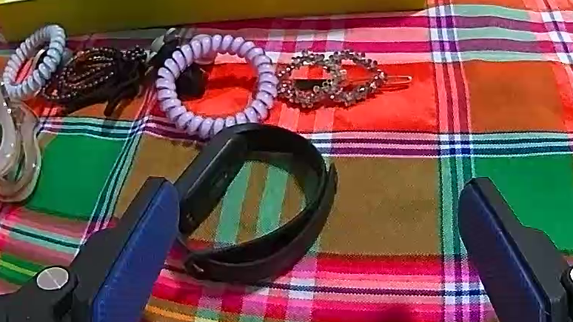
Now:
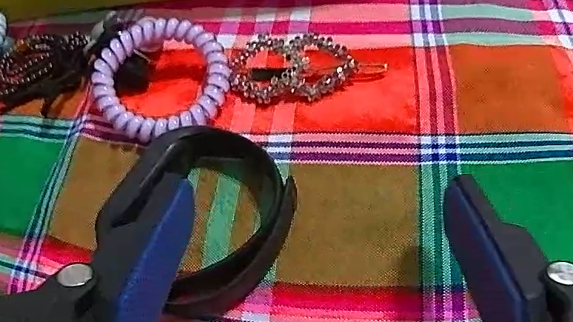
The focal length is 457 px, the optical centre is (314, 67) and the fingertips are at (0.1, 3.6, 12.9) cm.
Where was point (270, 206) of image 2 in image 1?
[314, 191]
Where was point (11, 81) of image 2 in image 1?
[73, 86]
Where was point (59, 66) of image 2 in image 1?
[120, 74]
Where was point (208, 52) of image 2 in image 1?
[259, 64]
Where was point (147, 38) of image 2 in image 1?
[205, 52]
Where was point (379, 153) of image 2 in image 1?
[405, 148]
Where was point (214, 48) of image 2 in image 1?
[264, 61]
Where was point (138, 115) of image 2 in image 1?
[198, 115]
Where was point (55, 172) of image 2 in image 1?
[118, 165]
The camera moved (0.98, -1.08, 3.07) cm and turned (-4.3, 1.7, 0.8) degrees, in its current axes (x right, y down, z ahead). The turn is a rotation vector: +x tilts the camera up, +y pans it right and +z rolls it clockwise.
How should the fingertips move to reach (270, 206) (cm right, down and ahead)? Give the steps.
Same point in image 1: (314, 191)
Lens distortion: small
With the camera's turn undone = (314, 191) rotated by (4.3, -1.7, -0.8) degrees = (302, 155)
Shift in y = 155 - 206 = -51 px
Pixels from centre = 155 - 67 = 88 px
Depth = (focal length · move down - pixels from centre · move ahead) / shift = (457 · (-1.08) - 88 · 3.07) / (-51) = (-493.56 - 270.16) / (-51) = -763.72 / (-51) = 15.0 cm
Right of the camera = (x - centre x) · depth / focal length = (270 - 314) · 15.0 / 457 = -1.4 cm
Down from the camera = (y - centre y) · depth / focal length = (206 - 67) · 15.0 / 457 = 4.6 cm
Offset = (right, down, depth) - fingertips = (-1.4, 4.6, 15.0) - (0.1, 3.6, 12.9) = (-1.5, 1.0, 2.1) cm
If I closed now, would that point be between the fingertips? no
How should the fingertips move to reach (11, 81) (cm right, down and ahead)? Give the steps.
Same point in image 1: (73, 86)
Lens distortion: too large to triangulate
Depth ≈ 17.8 cm
Right of the camera ≈ -14.1 cm
Down from the camera ≈ 0.6 cm
Offset = (right, down, depth) - fingertips = (-14.1, 0.6, 17.8) - (0.1, 3.6, 12.9) = (-14.2, -3.0, 4.9) cm
If I closed now, would that point be between the fingertips? no
